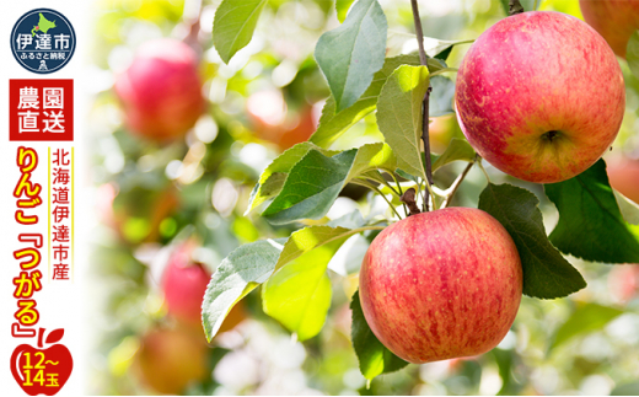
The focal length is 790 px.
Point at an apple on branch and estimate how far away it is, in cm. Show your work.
Pixel: (541, 96)
Opposite edges: (499, 21), (580, 172)
Size in pixels = sqrt((580 - 499)^2 + (172 - 21)^2) = 171 px
True size ≈ 8.4 cm
Distance = focal length * true size / size in pixels = 790 * 8.4 / 171 = 38.8 cm
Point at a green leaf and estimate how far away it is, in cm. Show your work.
Pixel: (323, 181)
Opposite edges: (262, 215), (387, 145)
Size in pixels = sqrt((387 - 262)^2 + (215 - 145)^2) = 143 px
True size ≈ 7.2 cm
Distance = focal length * true size / size in pixels = 790 * 7.2 / 143 = 39.8 cm
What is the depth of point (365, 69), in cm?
38.9
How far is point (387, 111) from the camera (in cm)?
40.2
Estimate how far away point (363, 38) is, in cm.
39.9
